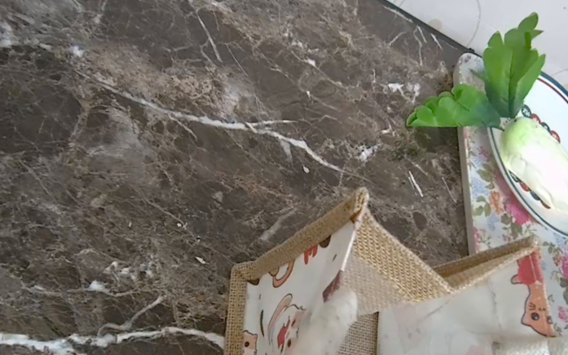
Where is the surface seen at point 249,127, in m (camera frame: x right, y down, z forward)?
(-0.028, -0.035, 0.370)

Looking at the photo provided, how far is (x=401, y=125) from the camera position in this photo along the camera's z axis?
1.462ft

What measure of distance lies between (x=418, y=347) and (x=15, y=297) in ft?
0.853

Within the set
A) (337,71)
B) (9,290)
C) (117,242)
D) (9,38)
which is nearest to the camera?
(9,290)

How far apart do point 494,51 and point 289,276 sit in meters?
0.327

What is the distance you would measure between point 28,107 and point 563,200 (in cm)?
48.4

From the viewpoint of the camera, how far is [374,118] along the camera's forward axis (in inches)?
17.07

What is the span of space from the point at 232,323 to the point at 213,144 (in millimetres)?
132

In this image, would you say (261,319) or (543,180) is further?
(543,180)

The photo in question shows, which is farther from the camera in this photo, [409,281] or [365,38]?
[365,38]

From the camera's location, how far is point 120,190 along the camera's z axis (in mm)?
305

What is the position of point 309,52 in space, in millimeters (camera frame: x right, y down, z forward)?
(25, -106, 431)

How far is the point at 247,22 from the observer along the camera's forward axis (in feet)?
1.357

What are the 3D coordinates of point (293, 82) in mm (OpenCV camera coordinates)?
(9, -76, 409)

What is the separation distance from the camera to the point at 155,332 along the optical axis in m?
0.275

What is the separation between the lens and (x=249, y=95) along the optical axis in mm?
383

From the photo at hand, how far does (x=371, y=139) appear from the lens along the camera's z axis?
0.422m

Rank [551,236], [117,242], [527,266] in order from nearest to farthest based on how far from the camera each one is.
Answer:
1. [527,266]
2. [117,242]
3. [551,236]

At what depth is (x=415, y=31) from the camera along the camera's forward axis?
1.674 feet

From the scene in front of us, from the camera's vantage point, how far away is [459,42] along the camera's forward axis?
57.5 cm

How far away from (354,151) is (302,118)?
0.181 ft

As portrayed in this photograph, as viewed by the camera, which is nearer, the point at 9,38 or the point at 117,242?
the point at 117,242

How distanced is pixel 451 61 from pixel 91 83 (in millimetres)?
385
